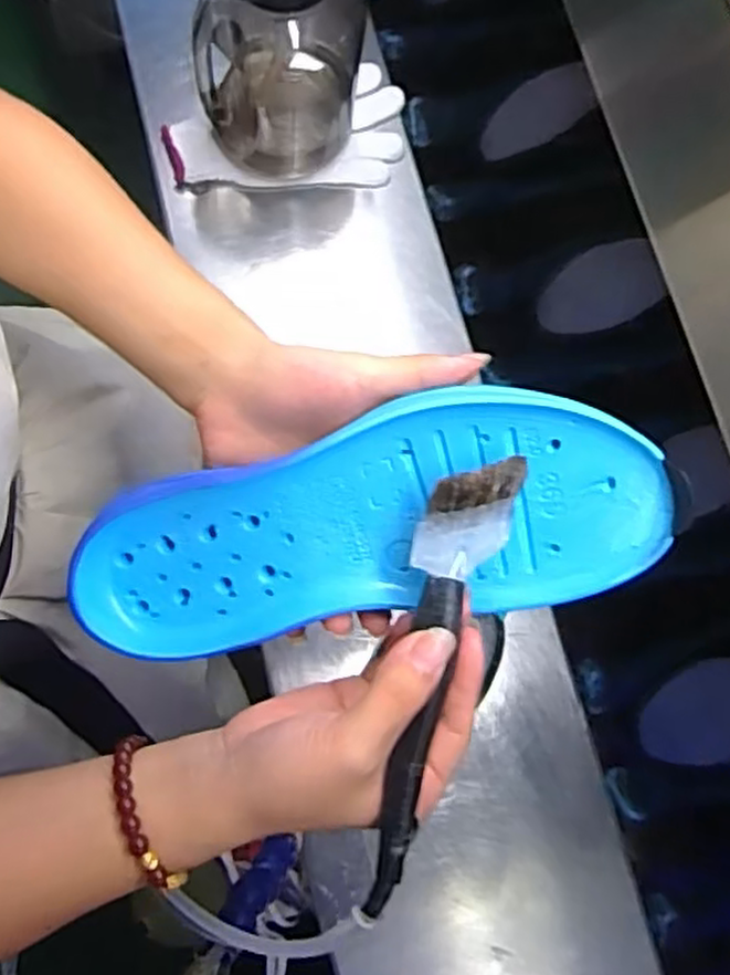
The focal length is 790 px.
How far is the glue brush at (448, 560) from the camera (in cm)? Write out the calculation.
Opposite edges: (508, 457), (362, 916)
Actual span parallel to the image plane ≈ 18.5 cm
Apparent span = sqrt((508 - 362)^2 + (916 - 457)^2) = 482 px
Distance = focal length * actual span / apparent span = 790 * 18.5 / 482 = 30.3 cm
